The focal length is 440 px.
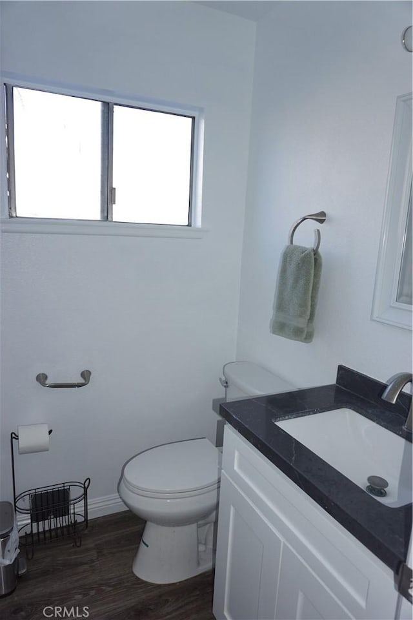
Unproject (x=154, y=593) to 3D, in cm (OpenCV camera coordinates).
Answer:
(-21, 117, 180)

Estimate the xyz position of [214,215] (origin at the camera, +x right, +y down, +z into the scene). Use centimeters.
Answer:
(4, -48, 223)

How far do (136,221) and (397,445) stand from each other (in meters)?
1.51

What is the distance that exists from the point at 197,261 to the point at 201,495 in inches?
43.4

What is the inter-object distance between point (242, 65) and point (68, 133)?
0.92 m

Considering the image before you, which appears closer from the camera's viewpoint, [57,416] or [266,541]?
[266,541]

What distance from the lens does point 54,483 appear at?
2.12 m

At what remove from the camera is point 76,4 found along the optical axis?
69.8 inches

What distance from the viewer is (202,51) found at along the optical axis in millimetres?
2059

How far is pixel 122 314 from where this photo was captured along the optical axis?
2111 mm

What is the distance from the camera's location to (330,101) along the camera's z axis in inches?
65.8

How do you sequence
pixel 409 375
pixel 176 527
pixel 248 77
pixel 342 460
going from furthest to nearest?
1. pixel 248 77
2. pixel 176 527
3. pixel 342 460
4. pixel 409 375

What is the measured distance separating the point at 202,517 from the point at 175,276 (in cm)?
110

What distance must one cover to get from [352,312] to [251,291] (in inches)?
28.8

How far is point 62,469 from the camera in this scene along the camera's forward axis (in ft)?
6.97

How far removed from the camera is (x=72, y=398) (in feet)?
6.83

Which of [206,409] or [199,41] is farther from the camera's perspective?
[206,409]

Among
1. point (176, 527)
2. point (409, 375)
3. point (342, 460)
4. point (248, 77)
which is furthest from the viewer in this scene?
point (248, 77)

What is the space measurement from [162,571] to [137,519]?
41cm

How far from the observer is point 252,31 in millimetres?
2141

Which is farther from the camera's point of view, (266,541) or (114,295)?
(114,295)

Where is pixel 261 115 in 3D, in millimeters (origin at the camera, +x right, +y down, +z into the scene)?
(265, -944, 2127)

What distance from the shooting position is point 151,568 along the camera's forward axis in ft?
6.11
